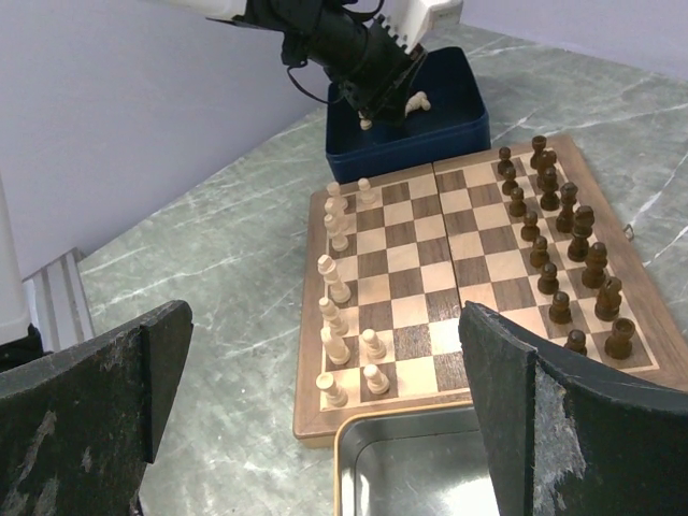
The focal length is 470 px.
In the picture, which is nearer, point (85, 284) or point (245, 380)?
point (245, 380)

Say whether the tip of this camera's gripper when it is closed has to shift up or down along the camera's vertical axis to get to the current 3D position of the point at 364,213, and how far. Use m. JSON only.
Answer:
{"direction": "up", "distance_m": 0.066}

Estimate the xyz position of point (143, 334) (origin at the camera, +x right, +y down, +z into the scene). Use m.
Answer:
(-0.050, 0.019, 0.117)

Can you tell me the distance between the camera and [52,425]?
3.15 inches

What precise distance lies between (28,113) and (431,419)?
573 mm

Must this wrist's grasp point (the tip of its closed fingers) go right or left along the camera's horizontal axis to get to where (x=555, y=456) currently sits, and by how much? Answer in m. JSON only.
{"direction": "right", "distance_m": 0.044}

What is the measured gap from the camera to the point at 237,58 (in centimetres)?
64.4

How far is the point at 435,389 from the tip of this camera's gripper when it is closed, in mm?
227

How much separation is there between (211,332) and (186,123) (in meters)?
0.326

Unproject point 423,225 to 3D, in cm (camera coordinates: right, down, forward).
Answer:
(7.8, -3.2, 46.1)

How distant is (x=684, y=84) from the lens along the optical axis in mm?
517

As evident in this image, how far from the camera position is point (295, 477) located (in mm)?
363

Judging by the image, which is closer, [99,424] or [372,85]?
[99,424]

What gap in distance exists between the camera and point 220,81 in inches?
25.50

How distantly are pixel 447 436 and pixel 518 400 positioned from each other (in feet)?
0.883

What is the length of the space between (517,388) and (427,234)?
1.169 ft

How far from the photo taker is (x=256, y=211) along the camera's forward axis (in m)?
0.599

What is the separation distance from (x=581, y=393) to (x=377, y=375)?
28.2 centimetres

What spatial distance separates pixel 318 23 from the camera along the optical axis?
1.421 feet

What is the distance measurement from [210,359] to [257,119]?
0.389 metres

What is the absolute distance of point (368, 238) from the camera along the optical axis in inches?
18.61

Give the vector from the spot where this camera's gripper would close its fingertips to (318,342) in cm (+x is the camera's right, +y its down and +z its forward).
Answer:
(-1.6, 5.6, 26.0)

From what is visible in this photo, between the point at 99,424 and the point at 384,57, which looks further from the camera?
the point at 384,57

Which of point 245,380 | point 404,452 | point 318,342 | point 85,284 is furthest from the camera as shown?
point 85,284

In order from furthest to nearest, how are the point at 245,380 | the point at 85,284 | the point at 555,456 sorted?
1. the point at 85,284
2. the point at 245,380
3. the point at 555,456

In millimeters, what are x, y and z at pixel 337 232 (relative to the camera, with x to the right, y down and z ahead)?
(-7, -26, 477)

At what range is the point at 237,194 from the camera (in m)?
0.637
